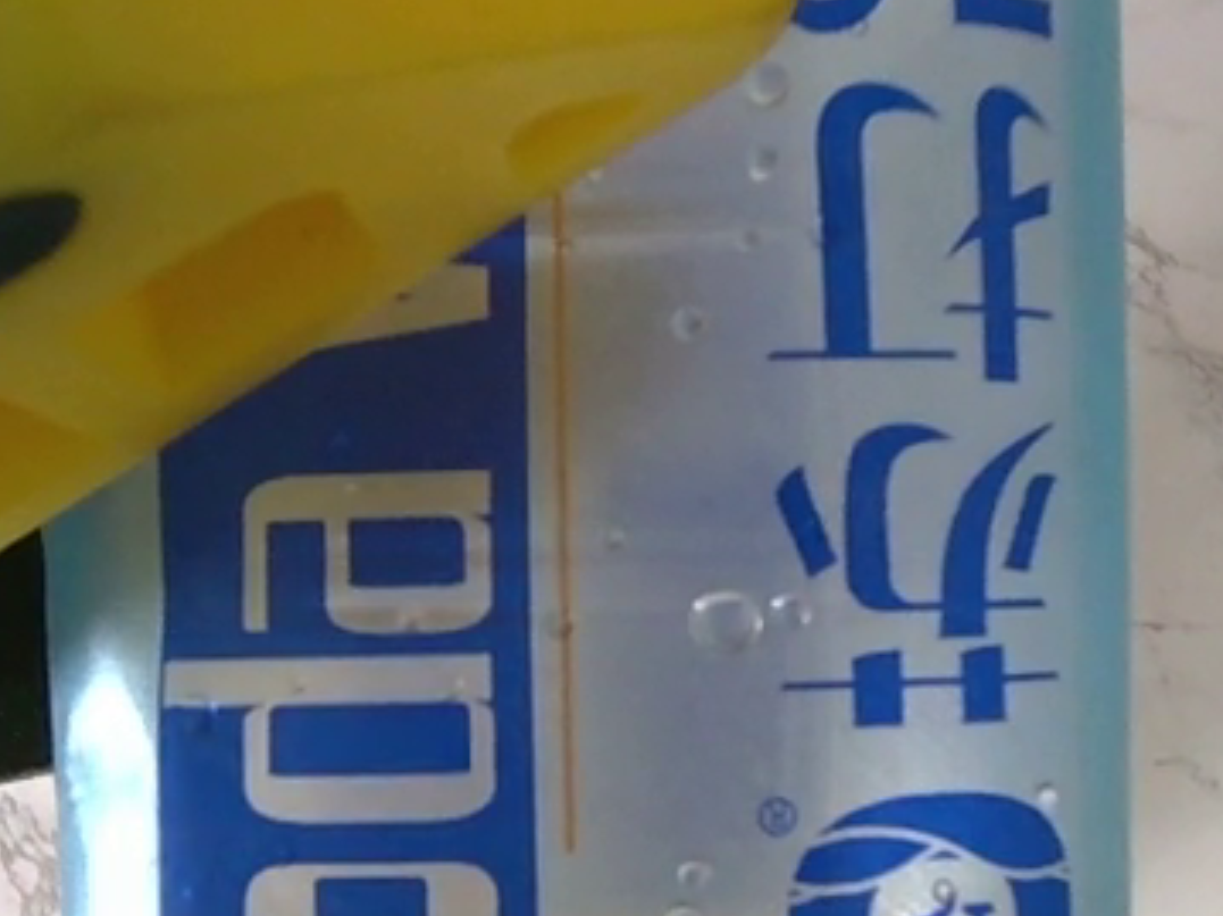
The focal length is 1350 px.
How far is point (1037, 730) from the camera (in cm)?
6.3
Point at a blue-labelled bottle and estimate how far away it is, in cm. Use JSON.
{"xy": [591, 696], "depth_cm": 6.1}
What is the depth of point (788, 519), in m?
0.061
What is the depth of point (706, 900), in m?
0.060
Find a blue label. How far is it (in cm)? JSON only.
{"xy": [349, 669], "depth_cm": 6.1}
